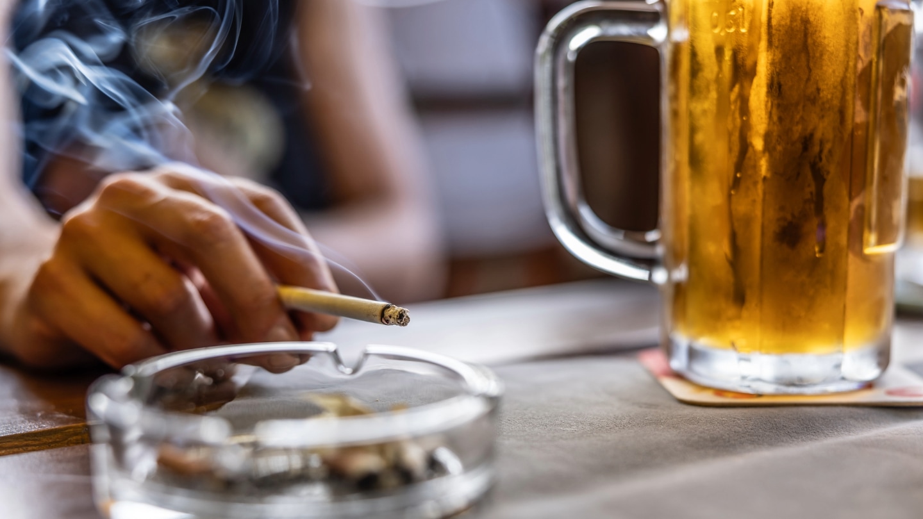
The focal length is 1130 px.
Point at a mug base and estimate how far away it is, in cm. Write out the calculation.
Pixel: (777, 368)
Opposite edges: (670, 365), (882, 372)
Size in pixels = √((882 - 670)² + (372 - 365)²) = 212 px
Physical size ≈ 7.8 cm
Distance from the camera = focal length · physical size / size in pixels = 1130 · 7.8 / 212 = 41.6 cm
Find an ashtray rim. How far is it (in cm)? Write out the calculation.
Pixel: (293, 430)
Opposite edges: (87, 401), (500, 393)
Size in pixels = √((500 - 87)² + (401 - 393)²) = 413 px
Physical size ≈ 11.0 cm
Distance from the camera = focal length · physical size / size in pixels = 1130 · 11.0 / 413 = 30.1 cm
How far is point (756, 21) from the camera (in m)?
0.397
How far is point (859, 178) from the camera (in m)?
0.405
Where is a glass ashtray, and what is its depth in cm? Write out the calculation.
Pixel: (293, 435)
Opposite edges: (94, 439), (493, 431)
Size in pixels = √((493 - 94)² + (439 - 431)²) = 399 px
Physical size ≈ 10.7 cm
Distance from the camera = focal length · physical size / size in pixels = 1130 · 10.7 / 399 = 30.3 cm
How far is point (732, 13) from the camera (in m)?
0.402
